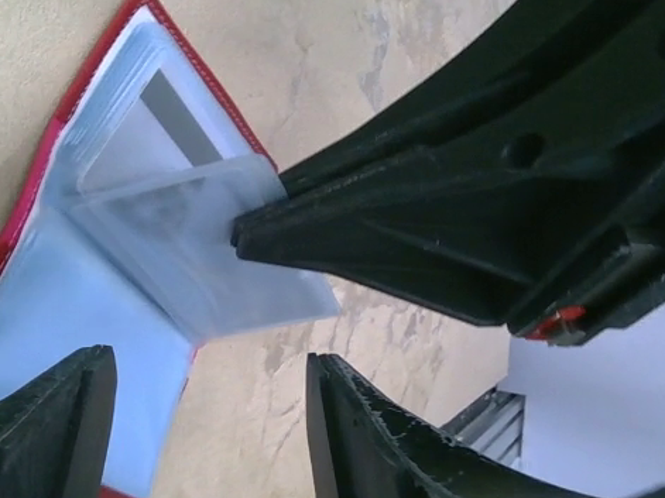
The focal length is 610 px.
Query: how much deeper in the frame is the spot at (x=595, y=395) than the spot at (x=449, y=476)
No need to be exact.
Result: about 0.62 meters
Query: how far away is the spot at (x=630, y=452) from the camera in this shot
No need to be exact.
Result: about 0.68 meters
Query: Can you tell how far the spot at (x=628, y=385) is from the camera? No need to be exact.
Result: about 0.67 meters
